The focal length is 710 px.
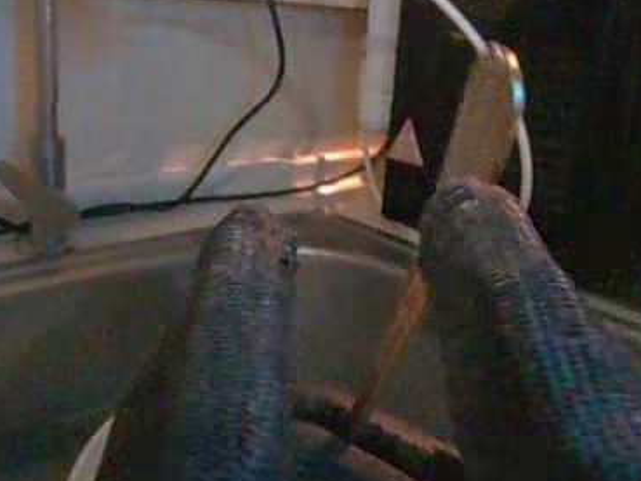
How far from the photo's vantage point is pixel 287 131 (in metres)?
0.75

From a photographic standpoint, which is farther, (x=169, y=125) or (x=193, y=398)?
(x=169, y=125)

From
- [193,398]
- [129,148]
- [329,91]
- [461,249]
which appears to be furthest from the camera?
[329,91]

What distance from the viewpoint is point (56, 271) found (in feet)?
1.74

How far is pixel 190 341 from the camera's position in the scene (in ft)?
0.23

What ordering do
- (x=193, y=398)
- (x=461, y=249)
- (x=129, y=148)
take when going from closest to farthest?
(x=193, y=398), (x=461, y=249), (x=129, y=148)

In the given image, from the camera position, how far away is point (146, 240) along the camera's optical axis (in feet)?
1.94

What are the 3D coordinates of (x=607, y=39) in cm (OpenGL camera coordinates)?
(21.2, 14.9, -51.9)

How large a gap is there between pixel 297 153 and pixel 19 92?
31.6 centimetres

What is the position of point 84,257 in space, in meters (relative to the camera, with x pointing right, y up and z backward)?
(-0.185, -0.014, -0.552)

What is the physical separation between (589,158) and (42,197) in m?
0.41

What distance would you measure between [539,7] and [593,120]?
9.9 cm

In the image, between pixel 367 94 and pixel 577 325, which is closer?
pixel 577 325

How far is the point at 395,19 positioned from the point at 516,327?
60.1cm

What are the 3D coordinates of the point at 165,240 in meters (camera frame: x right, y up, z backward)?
(-0.131, -0.001, -0.597)

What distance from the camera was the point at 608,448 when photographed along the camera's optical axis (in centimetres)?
6.0

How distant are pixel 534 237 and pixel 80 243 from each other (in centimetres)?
53.2

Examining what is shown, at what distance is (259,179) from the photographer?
0.74 meters

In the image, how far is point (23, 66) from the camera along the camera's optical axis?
0.53 meters

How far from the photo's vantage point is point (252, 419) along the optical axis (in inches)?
2.49

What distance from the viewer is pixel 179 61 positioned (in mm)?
634

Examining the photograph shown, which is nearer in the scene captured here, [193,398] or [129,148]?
[193,398]

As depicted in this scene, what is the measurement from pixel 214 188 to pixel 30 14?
247 mm
